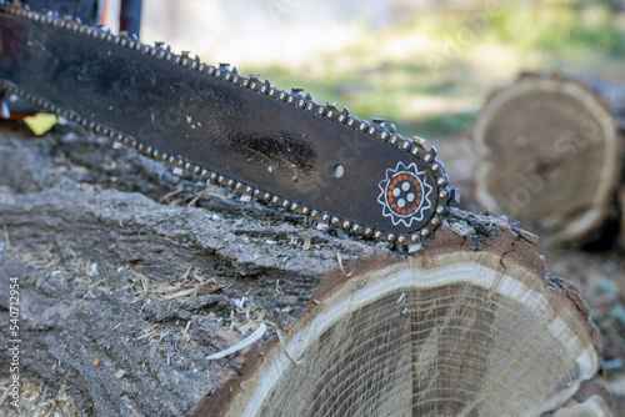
Q1. I'm about to grab the white and red flower sticker at (x=404, y=195). How wide is it, in centimetres? Reply in plain English.
A1. Best guess: 3.8 centimetres.

Q2. How far is the wood shaving at (x=241, y=343) from where the picture was taken, in centimetres? Reply in plain English.
A2. I'd say 43.8 centimetres.

Q3. Between the wood shaving at (x=241, y=343) and the white and red flower sticker at (x=404, y=195), what's the distance, in centimetres? Reply in plain English.
A3. About 13.6 centimetres, straight-line.

Q4. How much length does the wood shaving at (x=241, y=343) have, in centimetres? Reply in plain English.
A4. Approximately 3.5 centimetres.

